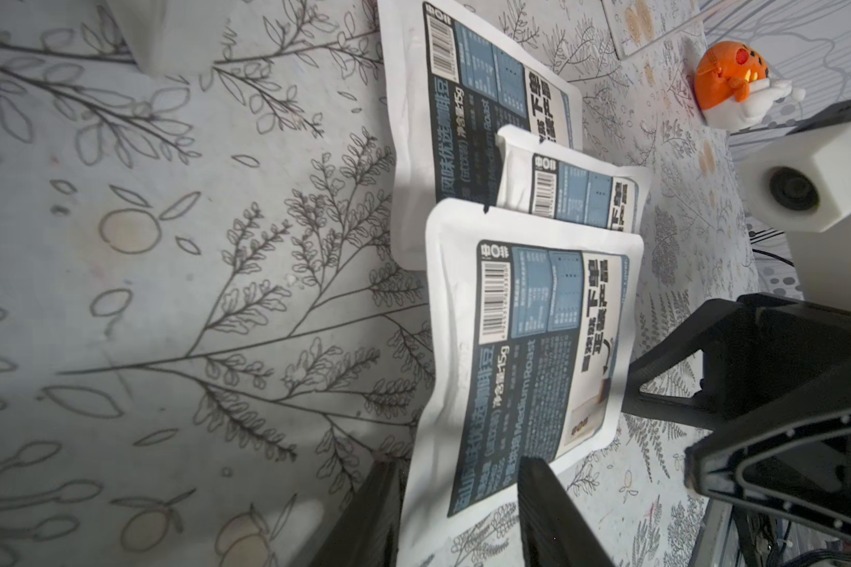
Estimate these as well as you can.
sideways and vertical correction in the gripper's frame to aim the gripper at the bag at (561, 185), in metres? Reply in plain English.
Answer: The alignment correction needed for the bag at (561, 185) in the gripper's own frame is 0.04 metres right and 0.06 metres up.
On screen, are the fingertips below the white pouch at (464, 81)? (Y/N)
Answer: Y.
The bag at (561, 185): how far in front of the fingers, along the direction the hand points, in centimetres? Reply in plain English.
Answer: Measured along the approach axis, the fingertips are short of the bag at (561, 185) by 7 centimetres.
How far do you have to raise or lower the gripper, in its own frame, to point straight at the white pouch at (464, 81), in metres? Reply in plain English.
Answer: For the arm to point straight at the white pouch at (464, 81), its up/down shift in the tool frame is 0.09 metres up.
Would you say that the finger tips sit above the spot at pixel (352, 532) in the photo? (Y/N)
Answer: Y.
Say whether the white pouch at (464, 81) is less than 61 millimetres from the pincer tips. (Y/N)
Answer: N
